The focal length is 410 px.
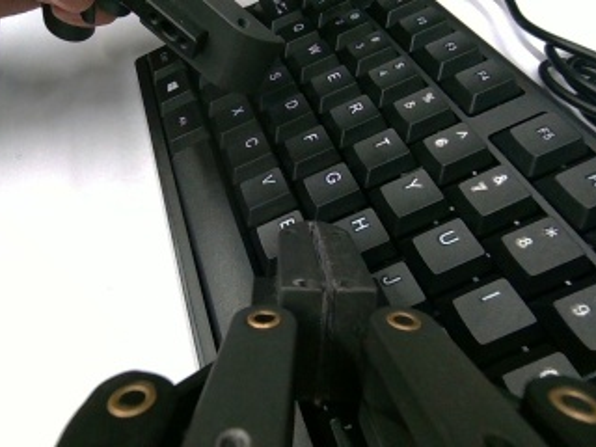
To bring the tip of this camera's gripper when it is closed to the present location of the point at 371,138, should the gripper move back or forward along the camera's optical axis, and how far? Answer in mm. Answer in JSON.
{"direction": "forward", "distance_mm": 19}

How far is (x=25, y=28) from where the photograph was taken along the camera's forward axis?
0.265 meters

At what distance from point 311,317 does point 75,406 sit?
0.099 m

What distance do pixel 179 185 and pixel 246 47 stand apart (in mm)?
56

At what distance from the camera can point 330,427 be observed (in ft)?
0.270

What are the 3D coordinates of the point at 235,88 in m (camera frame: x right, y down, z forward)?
(-0.019, -0.041, 0.120)

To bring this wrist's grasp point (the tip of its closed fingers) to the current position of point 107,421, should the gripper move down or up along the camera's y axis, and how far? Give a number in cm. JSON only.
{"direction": "down", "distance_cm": 1.6}

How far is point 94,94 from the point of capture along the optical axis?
0.209 meters

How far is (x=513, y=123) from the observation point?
12.7 centimetres

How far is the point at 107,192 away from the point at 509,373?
0.516 feet

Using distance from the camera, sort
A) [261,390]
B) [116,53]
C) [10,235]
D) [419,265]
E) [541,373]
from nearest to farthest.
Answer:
[261,390] < [541,373] < [419,265] < [10,235] < [116,53]

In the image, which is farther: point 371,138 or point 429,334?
point 371,138

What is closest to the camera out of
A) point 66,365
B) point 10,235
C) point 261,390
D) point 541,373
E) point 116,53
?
point 261,390

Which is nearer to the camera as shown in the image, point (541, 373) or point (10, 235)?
point (541, 373)

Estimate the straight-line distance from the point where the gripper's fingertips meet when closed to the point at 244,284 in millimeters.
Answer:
19

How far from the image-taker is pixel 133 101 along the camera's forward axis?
199 mm

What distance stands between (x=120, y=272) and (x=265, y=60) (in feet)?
0.303

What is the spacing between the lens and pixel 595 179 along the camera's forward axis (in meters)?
0.109

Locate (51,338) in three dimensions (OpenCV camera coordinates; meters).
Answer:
(-0.088, 0.041, 0.137)

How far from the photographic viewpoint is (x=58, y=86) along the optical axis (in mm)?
219

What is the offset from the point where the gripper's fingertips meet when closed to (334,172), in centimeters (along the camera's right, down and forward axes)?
(1.0, -2.5, 1.5)

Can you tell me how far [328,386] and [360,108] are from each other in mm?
96

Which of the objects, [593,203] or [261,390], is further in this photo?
[593,203]

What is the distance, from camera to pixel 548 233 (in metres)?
0.104

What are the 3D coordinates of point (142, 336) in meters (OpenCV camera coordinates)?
(-0.052, 0.038, 0.132)

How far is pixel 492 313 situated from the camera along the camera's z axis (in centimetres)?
9.7

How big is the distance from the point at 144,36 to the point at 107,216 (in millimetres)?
125
